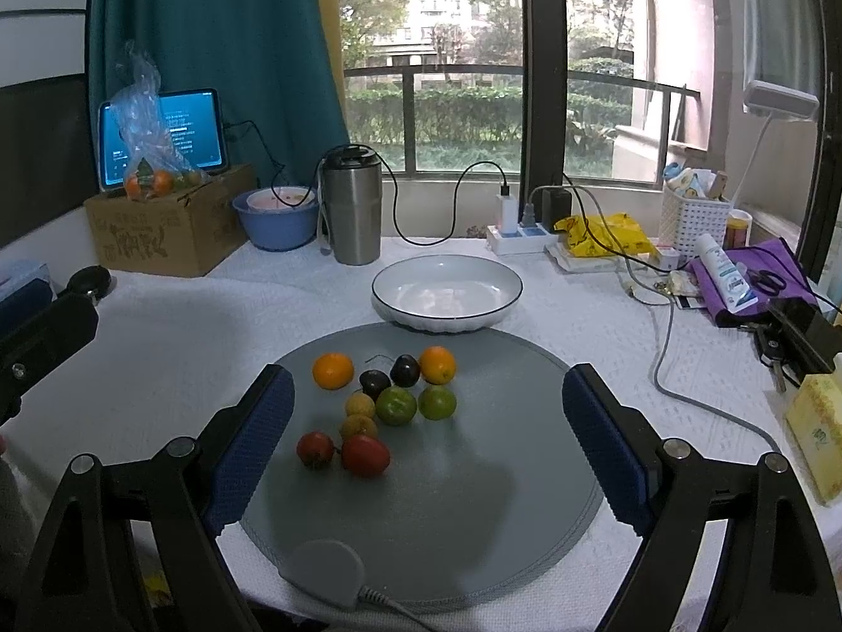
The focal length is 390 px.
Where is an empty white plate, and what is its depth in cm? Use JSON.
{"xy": [446, 292], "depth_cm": 48.9}
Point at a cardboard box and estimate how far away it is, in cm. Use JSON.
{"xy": [168, 228], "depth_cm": 48.9}
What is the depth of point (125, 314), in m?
0.420
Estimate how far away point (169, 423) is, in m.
0.272
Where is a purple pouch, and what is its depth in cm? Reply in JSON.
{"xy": [715, 299], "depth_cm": 38.9}
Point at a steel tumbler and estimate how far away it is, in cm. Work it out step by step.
Location: (353, 204)
Edge pixels: (347, 264), (351, 143)
Span in pixels = √((351 - 347)² + (264 - 143)²) = 121 px
Physical span ≈ 18.2 cm
Depth = focal length · physical span / span in pixels = 390 · 18.2 / 121 = 58.7 cm
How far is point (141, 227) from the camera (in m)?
0.492
